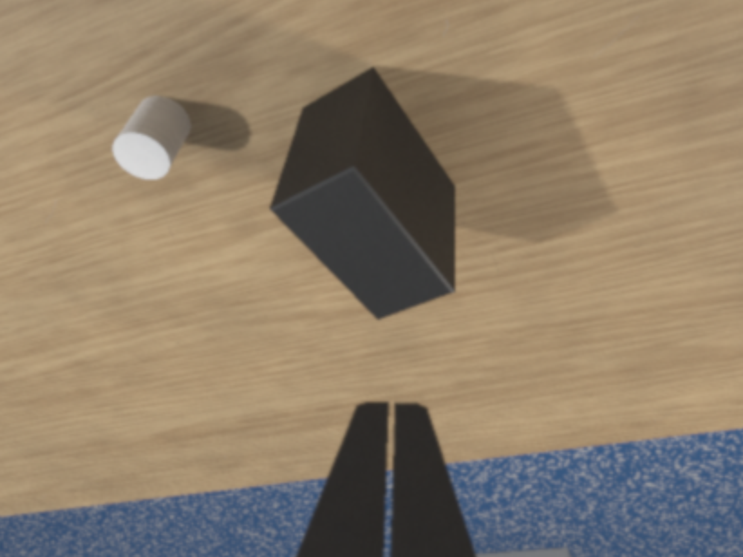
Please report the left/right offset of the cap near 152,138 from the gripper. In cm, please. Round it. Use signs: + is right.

-9

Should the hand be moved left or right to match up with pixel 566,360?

right

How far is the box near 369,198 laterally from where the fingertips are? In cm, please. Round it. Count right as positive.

-1

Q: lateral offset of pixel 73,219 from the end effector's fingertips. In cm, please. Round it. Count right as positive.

-16

